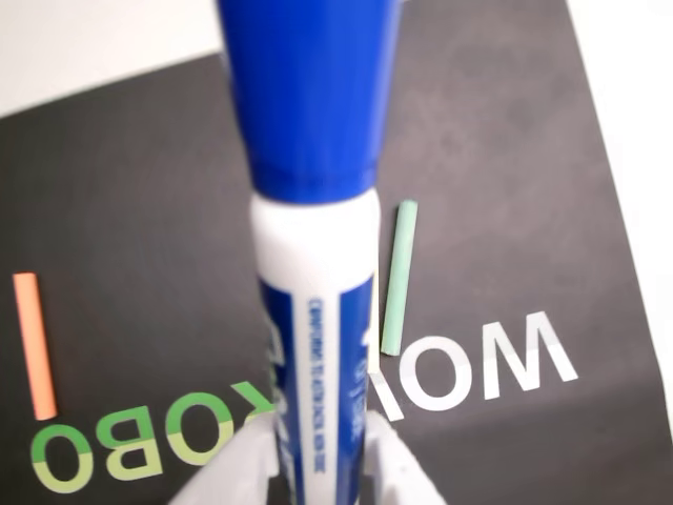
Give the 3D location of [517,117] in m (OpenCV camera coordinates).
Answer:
(0.098, -0.075, 0.196)

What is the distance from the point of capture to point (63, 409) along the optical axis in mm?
207

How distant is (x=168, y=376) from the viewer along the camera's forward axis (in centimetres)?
20.5

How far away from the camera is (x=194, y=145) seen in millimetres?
202

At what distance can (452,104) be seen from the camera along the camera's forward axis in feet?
0.646

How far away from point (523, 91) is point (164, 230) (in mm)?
209

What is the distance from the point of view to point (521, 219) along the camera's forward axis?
19.7 centimetres

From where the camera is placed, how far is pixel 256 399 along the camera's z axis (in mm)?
203

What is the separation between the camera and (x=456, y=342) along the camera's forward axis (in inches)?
7.83

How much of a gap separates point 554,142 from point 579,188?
2.8cm

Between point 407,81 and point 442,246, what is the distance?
9.1cm

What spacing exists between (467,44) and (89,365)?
0.893 ft

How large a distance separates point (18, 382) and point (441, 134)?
0.907ft

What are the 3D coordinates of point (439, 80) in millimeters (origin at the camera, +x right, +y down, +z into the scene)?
(56, -95, 197)

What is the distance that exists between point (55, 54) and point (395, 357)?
0.255 m

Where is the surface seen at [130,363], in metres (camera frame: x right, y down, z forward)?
(-0.114, 0.059, 0.206)

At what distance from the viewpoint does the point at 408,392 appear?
0.656 ft

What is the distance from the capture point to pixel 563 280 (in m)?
0.197
